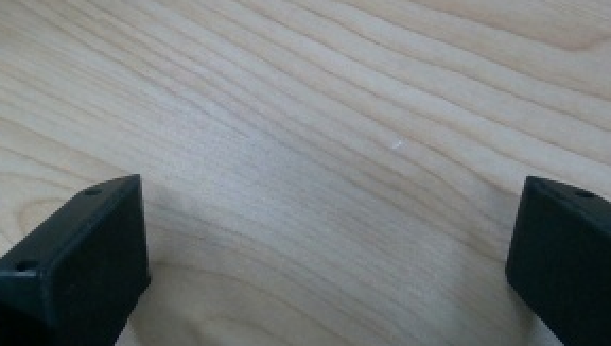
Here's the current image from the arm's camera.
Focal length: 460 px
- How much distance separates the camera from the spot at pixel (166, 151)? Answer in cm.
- Roughly 11.5 centimeters.
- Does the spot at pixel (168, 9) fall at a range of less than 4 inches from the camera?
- Nope.
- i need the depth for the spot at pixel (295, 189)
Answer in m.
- Roughly 0.111 meters.
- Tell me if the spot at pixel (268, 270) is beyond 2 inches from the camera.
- Yep.
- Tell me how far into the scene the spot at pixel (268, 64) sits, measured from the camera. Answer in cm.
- Roughly 12.9 centimeters.
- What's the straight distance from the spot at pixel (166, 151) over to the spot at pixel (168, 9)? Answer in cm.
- Roughly 5.1 centimeters.
